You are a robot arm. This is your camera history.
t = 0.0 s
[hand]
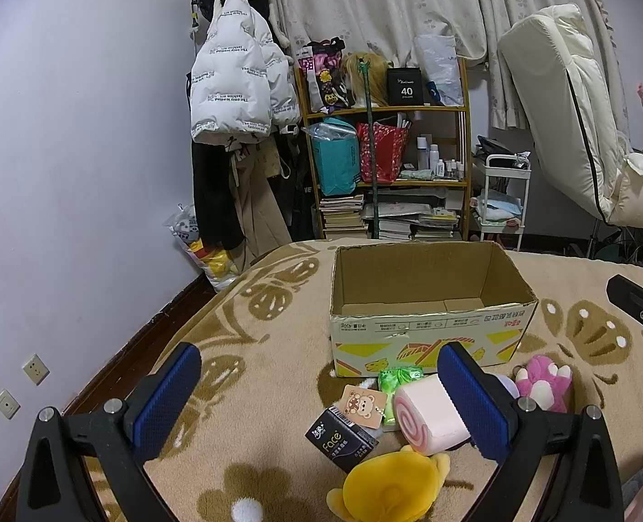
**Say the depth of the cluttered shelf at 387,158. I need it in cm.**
108.8

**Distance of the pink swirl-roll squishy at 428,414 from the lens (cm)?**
20.2

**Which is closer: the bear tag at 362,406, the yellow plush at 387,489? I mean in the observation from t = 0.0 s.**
yellow plush

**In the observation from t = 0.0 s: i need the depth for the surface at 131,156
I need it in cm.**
90.4

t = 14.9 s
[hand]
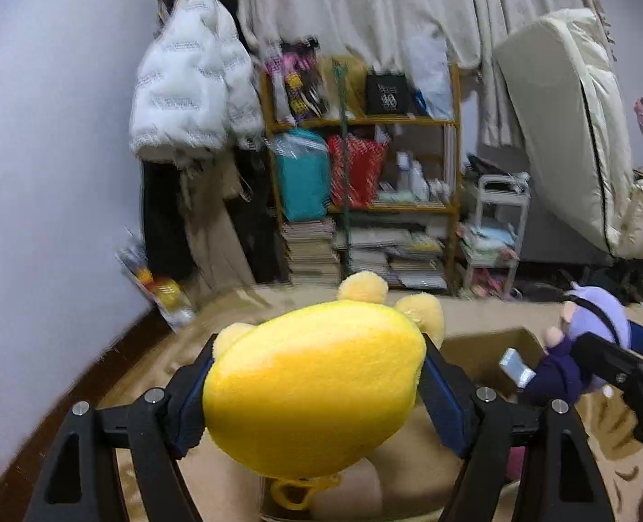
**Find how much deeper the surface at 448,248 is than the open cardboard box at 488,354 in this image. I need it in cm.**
80.7

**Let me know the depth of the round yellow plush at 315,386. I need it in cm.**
7.6

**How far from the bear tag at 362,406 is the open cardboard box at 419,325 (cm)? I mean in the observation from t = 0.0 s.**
10.2

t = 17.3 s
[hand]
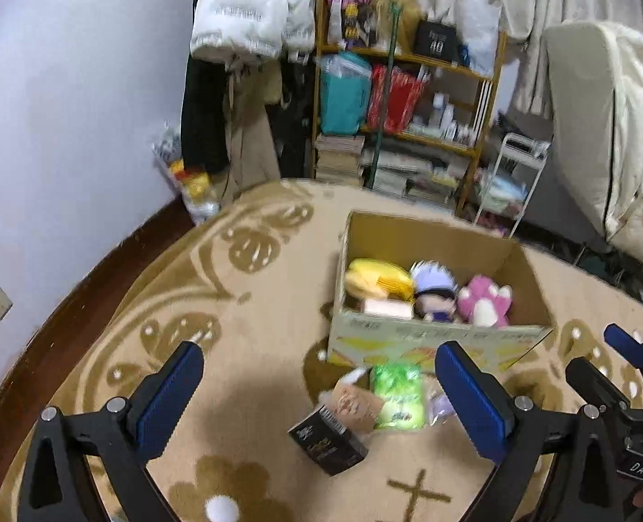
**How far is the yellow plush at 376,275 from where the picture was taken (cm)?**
30.1

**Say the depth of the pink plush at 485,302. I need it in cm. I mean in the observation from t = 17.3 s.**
32.4

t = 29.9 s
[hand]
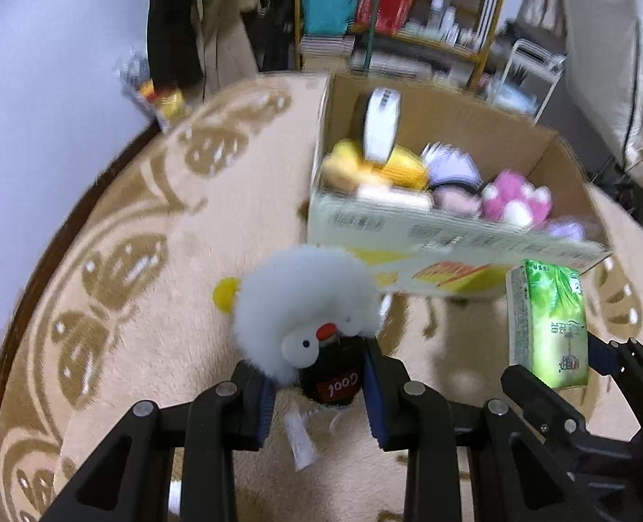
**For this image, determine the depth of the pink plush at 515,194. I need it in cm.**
23.4

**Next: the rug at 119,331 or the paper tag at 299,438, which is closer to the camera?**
paper tag

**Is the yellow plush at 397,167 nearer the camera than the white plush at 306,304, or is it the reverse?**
white plush

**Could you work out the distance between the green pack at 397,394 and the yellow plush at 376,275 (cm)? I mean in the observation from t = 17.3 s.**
12.9

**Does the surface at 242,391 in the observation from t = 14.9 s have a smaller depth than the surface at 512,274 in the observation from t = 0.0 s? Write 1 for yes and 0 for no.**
1

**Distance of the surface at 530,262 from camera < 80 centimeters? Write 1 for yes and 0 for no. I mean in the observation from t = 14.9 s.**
0

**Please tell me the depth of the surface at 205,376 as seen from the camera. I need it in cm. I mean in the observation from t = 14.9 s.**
8.1

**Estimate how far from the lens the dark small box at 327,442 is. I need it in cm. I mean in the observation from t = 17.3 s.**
21.3

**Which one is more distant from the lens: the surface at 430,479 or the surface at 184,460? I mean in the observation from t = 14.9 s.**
surface at 184,460

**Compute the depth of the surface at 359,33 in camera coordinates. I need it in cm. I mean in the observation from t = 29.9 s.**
74.3

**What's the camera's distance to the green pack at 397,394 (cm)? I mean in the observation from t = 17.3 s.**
25.6

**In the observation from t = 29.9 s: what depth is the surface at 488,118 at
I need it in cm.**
20.8

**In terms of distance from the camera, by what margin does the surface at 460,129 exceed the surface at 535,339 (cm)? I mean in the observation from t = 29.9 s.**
11.4

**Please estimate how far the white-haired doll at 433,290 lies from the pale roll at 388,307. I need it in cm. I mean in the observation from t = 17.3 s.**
9.2

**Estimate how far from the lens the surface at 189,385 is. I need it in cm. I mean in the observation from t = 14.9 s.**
7.6

